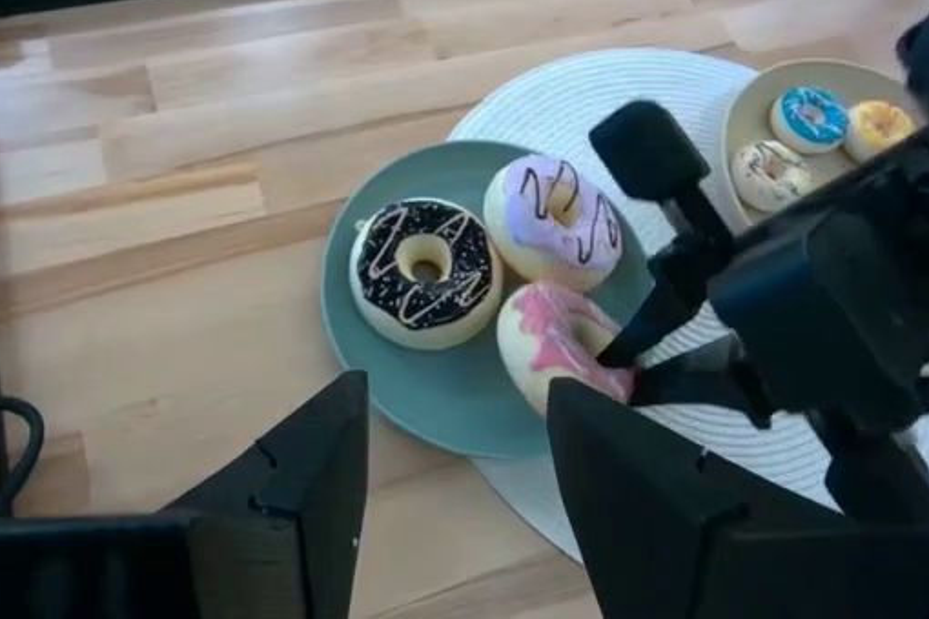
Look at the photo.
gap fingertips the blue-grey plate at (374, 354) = 20.4cm.
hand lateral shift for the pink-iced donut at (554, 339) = 5.1cm right.
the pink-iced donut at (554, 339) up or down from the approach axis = Down.
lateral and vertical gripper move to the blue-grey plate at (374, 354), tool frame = 3.1cm left, 7.9cm down.
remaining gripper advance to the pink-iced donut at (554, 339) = 14.1cm.
